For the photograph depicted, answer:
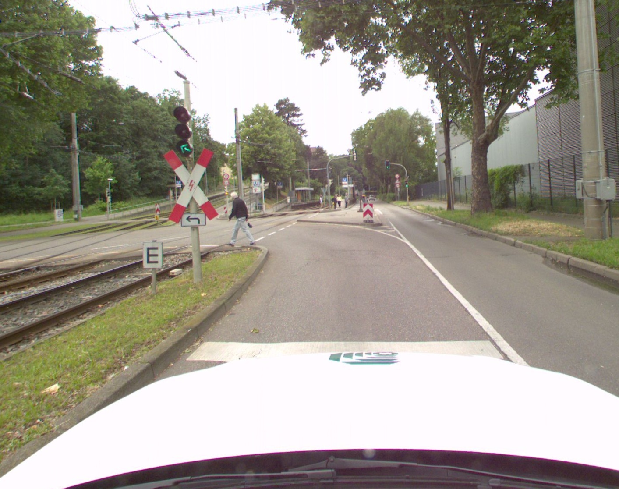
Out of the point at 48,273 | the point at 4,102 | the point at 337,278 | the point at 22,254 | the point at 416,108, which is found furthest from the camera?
the point at 416,108

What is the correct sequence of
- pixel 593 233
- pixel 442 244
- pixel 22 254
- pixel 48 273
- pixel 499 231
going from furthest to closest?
pixel 22 254 → pixel 499 231 → pixel 442 244 → pixel 48 273 → pixel 593 233

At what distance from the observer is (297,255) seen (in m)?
11.2

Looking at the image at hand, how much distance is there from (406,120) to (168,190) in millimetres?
42390

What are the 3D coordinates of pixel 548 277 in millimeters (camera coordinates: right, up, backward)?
(4383, -607, -7427)

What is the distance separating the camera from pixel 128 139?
66.3 m

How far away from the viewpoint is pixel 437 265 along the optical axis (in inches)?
354

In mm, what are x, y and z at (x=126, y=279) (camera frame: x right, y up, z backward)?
(-4055, -715, -10356)

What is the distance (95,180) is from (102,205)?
3586 mm

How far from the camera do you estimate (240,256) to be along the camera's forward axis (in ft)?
34.9

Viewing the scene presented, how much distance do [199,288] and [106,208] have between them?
53188 mm

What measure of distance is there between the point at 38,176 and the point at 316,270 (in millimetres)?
57341

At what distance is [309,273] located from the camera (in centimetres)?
848

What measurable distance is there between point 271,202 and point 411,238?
5006cm

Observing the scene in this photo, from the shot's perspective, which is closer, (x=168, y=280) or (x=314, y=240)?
(x=168, y=280)

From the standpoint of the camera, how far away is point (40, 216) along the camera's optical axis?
48.8 meters

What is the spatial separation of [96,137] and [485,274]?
62.1 m

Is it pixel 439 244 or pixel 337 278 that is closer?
pixel 337 278

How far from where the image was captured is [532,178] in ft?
69.4

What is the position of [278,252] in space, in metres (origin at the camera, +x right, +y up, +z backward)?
(-0.77, -0.17, -11.88)

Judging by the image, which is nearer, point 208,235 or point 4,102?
point 208,235

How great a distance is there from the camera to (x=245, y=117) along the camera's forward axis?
192ft

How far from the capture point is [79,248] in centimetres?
1851
